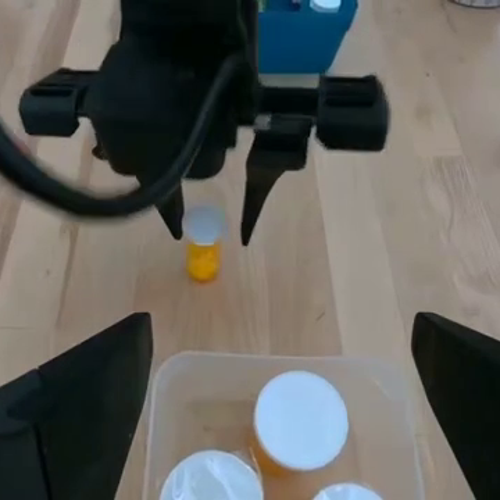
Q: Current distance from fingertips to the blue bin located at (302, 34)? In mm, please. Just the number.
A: 366
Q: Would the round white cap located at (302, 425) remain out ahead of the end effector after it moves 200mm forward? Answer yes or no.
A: no
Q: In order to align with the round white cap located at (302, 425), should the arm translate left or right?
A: right
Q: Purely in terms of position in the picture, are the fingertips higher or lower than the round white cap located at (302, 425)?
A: higher
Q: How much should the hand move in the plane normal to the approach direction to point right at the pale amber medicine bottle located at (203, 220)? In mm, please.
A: left: 32, down: 22
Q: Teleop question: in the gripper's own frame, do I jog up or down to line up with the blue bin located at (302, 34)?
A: up
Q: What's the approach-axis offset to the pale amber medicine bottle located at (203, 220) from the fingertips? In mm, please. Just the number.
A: 165
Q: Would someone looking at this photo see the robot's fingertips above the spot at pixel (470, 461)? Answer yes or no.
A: yes
